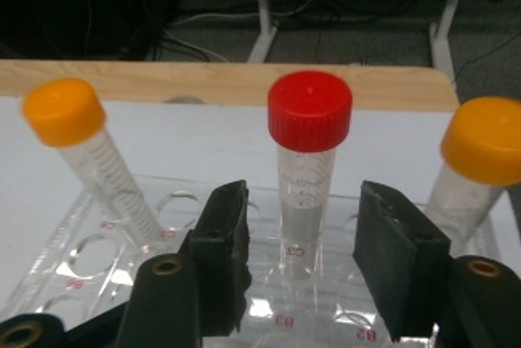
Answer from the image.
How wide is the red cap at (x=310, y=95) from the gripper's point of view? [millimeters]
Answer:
19
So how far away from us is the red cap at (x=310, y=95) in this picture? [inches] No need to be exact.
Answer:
3
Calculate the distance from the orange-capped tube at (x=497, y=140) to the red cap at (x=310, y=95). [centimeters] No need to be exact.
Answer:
4
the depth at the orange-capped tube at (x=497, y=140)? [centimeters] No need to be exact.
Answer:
8
